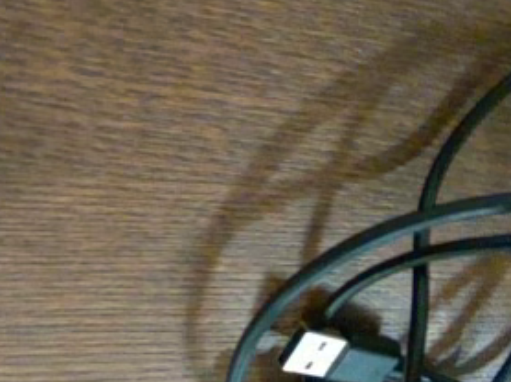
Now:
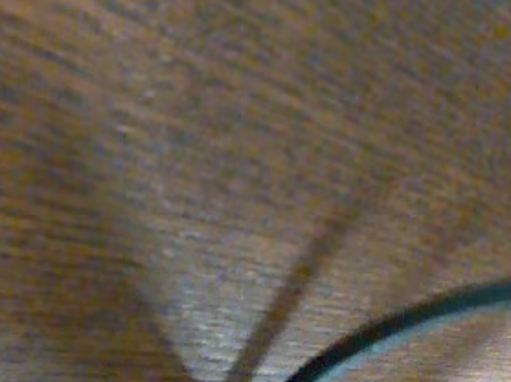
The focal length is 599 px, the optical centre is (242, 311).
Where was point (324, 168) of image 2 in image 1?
[252, 131]
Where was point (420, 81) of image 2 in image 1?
[309, 58]
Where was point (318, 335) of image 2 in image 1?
[289, 248]
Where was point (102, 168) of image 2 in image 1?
[102, 160]
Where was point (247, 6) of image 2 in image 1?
[163, 48]
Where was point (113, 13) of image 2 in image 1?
[85, 75]
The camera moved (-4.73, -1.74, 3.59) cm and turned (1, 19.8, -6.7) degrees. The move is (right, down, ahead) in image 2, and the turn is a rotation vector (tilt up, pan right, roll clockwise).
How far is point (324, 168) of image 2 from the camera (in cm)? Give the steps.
Same point in image 1: (252, 131)
Lens distortion: small
Corrected for the turn = (252, 131) rotated by (-1, -19.8, 6.7) degrees = (61, 124)
Disparity in x = 61 - 324 = -263 px
Pixels from centre = 61 - 242 = -181 px
Depth = (focal length * move right - pixels from centre * move ahead) / disparity = (599 * (-4.73) - (-181) * 3.59) / (-263) = (-2833.27 - (-649.79)) / (-263) = -2183.48 / (-263) = 8.3 cm
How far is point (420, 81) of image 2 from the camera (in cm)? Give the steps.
Same point in image 1: (309, 58)
Lens distortion: small
Corrected for the turn = (309, 58) rotated by (-1, -19.8, 6.7) degrees = (129, 64)
Disparity in x = 129 - 420 = -291 px
Pixels from centre = 129 - 242 = -113 px
Depth = (focal length * move right - pixels from centre * move ahead) / disparity = (599 * (-4.73) - (-113) * 3.59) / (-291) = (-2833.27 - (-405.67)) / (-291) = -2427.6 / (-291) = 8.3 cm
